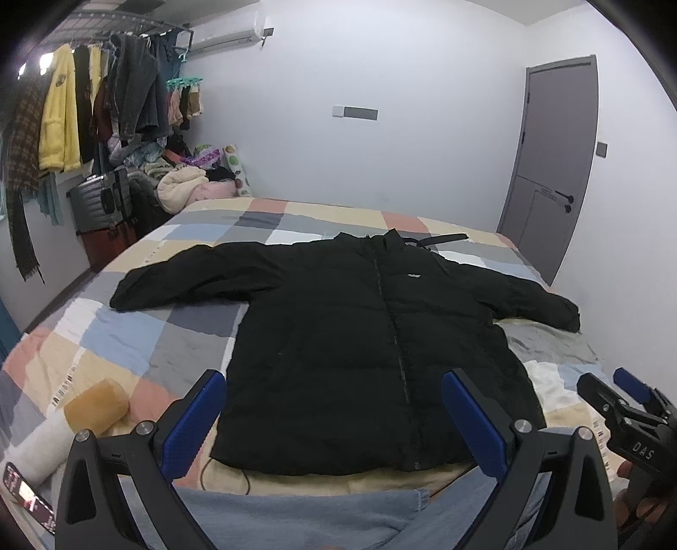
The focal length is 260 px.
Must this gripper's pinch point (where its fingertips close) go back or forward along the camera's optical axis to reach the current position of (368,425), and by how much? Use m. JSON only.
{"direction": "forward", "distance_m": 0.186}

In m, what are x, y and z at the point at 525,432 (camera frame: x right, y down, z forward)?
(0.062, 0.045, 0.060)

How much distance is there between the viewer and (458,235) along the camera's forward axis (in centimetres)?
106.3

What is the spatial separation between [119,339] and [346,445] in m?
0.551

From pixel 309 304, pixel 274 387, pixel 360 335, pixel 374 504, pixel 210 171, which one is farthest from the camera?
pixel 210 171

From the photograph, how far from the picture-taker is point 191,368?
0.431 m

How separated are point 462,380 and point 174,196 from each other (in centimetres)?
215.7

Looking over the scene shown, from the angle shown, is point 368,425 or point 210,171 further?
point 210,171

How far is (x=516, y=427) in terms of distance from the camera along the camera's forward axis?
0.210 ft

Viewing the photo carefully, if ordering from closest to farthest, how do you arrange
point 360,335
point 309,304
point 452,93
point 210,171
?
point 360,335 → point 309,304 → point 452,93 → point 210,171

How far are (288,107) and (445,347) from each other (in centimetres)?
209.1

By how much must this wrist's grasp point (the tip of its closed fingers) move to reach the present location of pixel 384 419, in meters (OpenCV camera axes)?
(0.065, 0.133, 0.193)

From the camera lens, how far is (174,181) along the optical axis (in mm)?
1609

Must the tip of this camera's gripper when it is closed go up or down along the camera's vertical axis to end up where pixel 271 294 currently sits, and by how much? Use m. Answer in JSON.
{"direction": "up", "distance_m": 0.040}

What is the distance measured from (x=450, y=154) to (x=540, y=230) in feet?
3.047

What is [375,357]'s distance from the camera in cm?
42.8

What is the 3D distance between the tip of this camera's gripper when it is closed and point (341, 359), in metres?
0.301

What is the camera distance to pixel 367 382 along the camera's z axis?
15.11 inches

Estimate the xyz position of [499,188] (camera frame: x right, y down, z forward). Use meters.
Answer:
(1.427, -0.950, 1.806)

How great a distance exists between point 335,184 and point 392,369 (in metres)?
1.924

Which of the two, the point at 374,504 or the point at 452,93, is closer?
the point at 374,504

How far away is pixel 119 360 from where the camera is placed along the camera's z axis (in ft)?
1.320

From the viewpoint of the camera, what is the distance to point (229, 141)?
183.5 cm

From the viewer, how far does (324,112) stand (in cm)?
166.7

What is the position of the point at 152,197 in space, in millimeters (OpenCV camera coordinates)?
(-1454, -783, 1564)

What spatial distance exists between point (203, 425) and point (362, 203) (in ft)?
7.197
